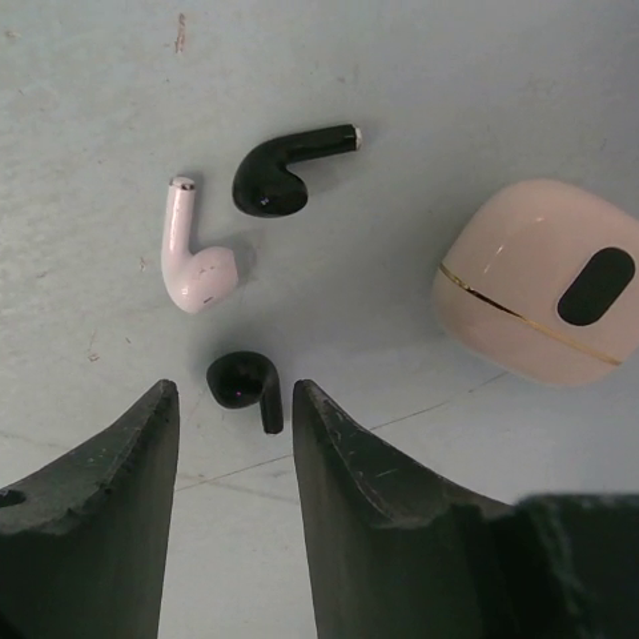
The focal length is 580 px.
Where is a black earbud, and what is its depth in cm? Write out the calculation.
Position in the image: (270, 193)
Endpoints: (245, 212), (324, 127)
Size in the image = √((324 − 245)² + (212 − 127)²) = 116 px
Real size ≈ 2.6 cm
Distance = focal length × real size ÷ size in the image = 580 × 2.6 ÷ 116 = 13.0 cm
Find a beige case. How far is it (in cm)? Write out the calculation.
Position in the image: (549, 246)
Endpoints: (502, 365), (609, 204)
Size in the image = √((609 − 502)² + (365 − 204)²) = 193 px
Real size ≈ 4.3 cm
Distance = focal length × real size ÷ size in the image = 580 × 4.3 ÷ 193 = 12.9 cm
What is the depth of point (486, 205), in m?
0.137
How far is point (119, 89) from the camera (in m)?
0.125
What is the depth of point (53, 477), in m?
0.085
